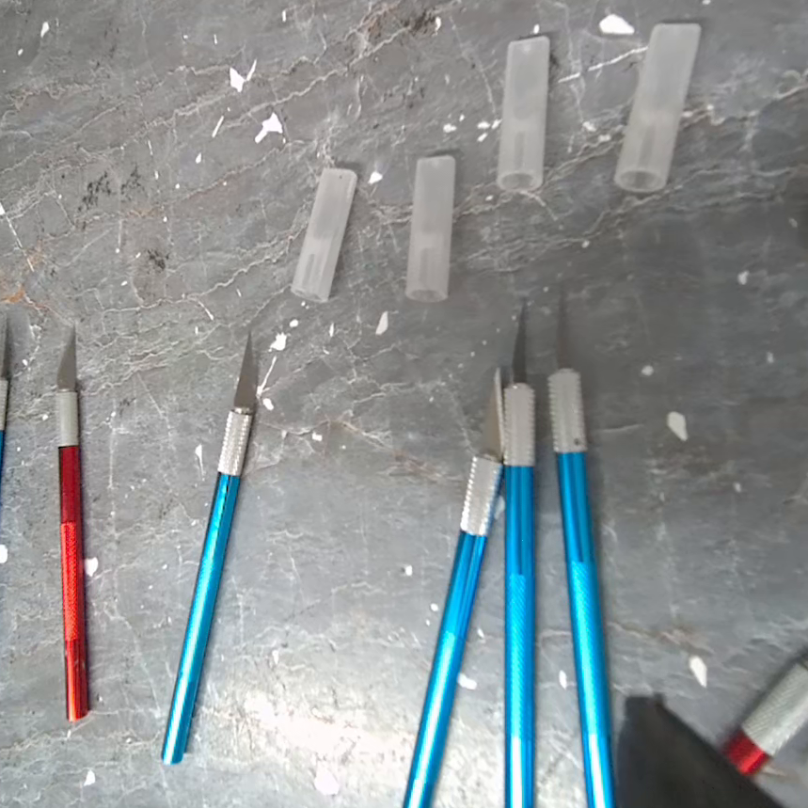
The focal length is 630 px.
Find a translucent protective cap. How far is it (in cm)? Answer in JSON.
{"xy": [435, 171], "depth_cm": 19.3}
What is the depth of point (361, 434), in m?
0.202
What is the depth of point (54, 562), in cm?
25.3
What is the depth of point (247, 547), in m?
0.216
